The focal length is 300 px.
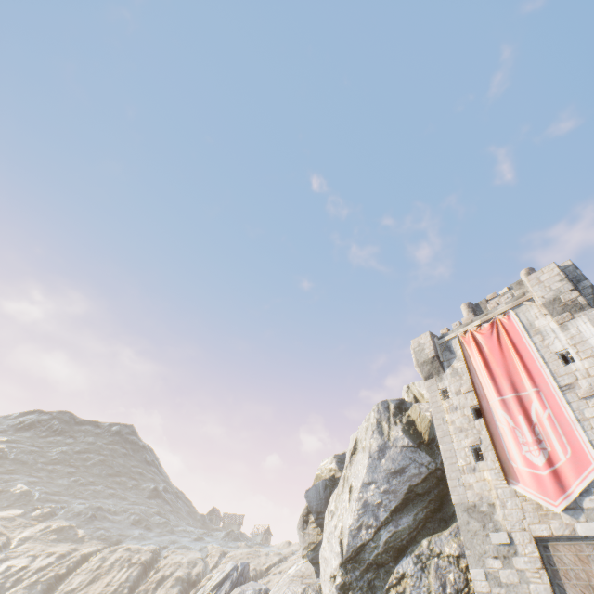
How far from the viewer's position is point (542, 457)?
12156 millimetres

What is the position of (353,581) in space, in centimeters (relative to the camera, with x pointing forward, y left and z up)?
(1617, -306, -1549)

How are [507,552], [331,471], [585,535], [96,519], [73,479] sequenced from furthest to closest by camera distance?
[73,479]
[96,519]
[331,471]
[507,552]
[585,535]

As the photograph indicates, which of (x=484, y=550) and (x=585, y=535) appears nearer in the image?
(x=585, y=535)

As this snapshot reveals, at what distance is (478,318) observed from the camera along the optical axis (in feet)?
57.9

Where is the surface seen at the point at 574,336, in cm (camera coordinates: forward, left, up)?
(1333, -1247, -177)

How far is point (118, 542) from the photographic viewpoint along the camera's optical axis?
172ft

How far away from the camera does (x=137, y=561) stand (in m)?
44.1

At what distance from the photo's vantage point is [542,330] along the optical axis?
14523 mm

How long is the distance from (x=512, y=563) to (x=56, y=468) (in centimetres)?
10554

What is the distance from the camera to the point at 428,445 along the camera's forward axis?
18.7m

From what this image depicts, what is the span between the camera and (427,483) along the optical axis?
17.2 m

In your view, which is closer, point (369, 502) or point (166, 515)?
point (369, 502)

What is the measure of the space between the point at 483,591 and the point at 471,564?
2.73 feet

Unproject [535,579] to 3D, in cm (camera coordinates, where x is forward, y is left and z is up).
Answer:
(1093, -879, -1040)

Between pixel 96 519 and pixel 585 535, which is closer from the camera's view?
pixel 585 535

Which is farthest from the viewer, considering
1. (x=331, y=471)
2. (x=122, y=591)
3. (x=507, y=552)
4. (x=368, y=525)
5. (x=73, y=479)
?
(x=73, y=479)

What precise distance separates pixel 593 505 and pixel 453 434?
5.66 meters

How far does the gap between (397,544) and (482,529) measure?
5301 millimetres

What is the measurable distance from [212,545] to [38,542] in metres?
28.4

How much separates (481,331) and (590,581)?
10265 mm

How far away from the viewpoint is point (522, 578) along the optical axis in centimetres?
1123

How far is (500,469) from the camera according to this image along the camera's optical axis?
13.4 m
